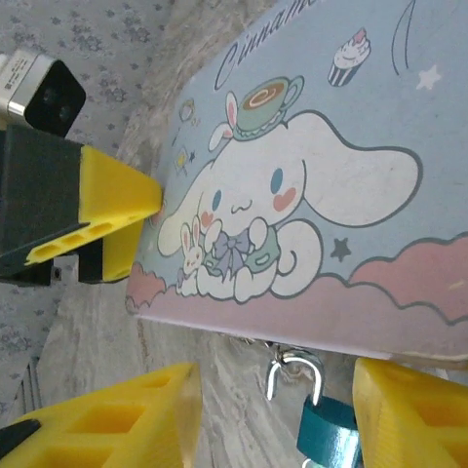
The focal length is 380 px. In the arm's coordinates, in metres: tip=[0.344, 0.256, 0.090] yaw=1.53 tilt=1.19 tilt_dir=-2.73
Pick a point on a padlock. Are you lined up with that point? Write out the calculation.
Padlock: at (329, 443)
Spot straight below the gripper: (278, 378)
Error right in the image ~ -0.029 m (as if seen from straight overhead; perspective puts the point's pixel right of the landing spot)
Error up in the image ~ -0.012 m
Image right, in the arm's axes = (cos(yaw), sin(yaw)) = (cos(1.53), sin(1.53)) = (0.041, 0.999)
Image up, in the arm's axes = (-sin(yaw), cos(yaw)) = (-0.999, 0.041)
Move = error right * image right + error up * image up = -0.029 * (0.041, 0.999) + (-0.012) * (-0.999, 0.041) = (0.011, -0.029) m
Goal = tip + move = (0.344, 0.256) + (0.011, -0.029) = (0.355, 0.227) m
Length of the move = sqrt(0.011**2 + (-0.029)**2) = 0.031 m
Lined up (within 0.02 m)? 0.031 >= 0.02, so no
